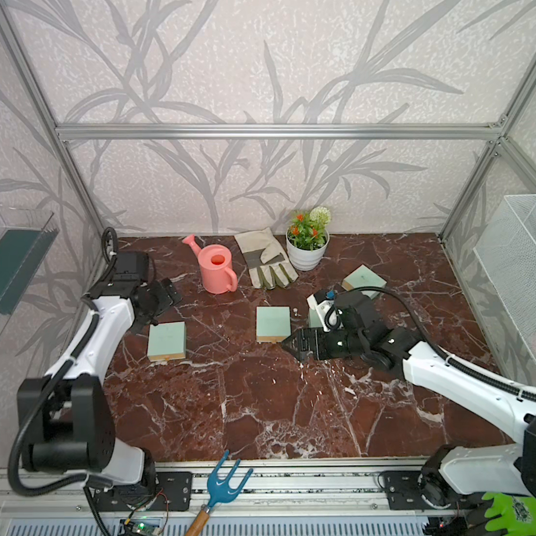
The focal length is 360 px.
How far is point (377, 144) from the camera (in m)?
1.026
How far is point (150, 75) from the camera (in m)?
0.871
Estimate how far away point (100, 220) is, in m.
1.198
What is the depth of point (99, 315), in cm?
56.3
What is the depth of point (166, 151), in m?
1.027
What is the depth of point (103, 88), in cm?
89.4
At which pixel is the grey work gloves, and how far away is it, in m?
(269, 265), 1.139 m
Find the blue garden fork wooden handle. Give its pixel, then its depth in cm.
(218, 491), 75.6 cm
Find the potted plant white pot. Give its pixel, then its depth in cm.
(307, 236), 102.3 cm
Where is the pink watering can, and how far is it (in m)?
(218, 276), 1.026 m
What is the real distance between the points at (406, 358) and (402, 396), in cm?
37.9
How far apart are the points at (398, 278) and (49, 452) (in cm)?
99.4
